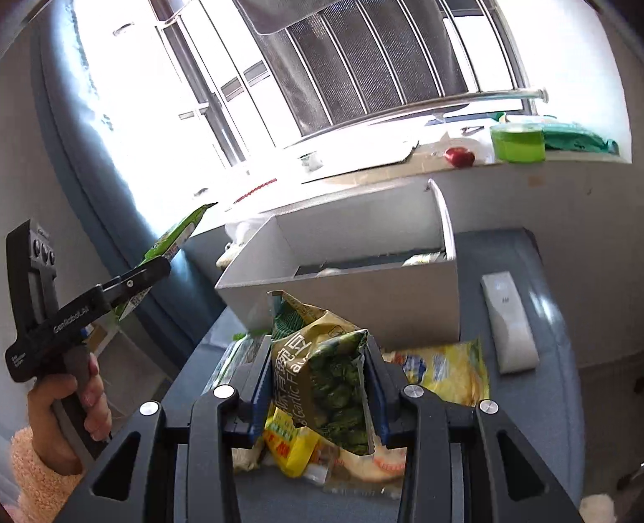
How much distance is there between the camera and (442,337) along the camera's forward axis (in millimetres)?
241

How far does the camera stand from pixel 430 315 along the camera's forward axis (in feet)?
0.746

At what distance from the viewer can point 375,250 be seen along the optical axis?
0.439m

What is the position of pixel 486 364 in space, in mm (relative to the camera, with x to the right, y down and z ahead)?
(171, 103, 209)

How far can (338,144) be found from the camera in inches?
32.80

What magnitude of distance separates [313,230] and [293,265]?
89mm

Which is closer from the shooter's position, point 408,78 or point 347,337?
point 347,337

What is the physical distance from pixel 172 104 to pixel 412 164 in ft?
2.995

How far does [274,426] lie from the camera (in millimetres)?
194

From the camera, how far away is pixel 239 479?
0.626ft

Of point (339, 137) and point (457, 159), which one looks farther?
point (339, 137)

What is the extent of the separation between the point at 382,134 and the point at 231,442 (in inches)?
35.70

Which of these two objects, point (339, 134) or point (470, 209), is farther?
point (339, 134)

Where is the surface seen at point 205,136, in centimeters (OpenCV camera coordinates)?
(-48.1, -53.1, 90.1)

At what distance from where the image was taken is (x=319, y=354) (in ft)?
0.273

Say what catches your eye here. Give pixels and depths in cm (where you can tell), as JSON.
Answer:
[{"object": "white box", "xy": [363, 298], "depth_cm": 23.9}, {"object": "desk", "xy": [530, 427]}, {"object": "green-pea bag", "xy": [321, 373], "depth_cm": 8.3}]

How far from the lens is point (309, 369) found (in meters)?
0.083

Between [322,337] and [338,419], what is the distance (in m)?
0.034
